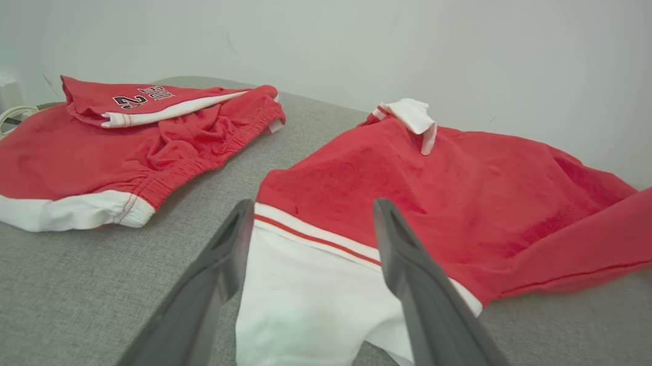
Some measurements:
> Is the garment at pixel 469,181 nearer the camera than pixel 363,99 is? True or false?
True.
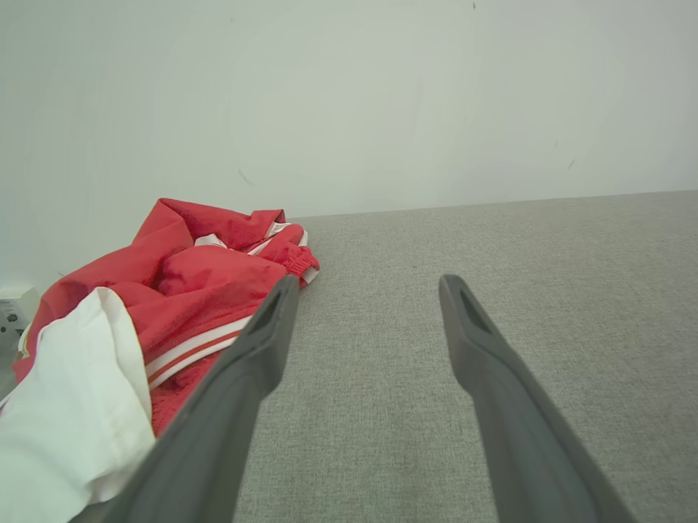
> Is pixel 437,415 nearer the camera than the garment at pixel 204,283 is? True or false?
True.
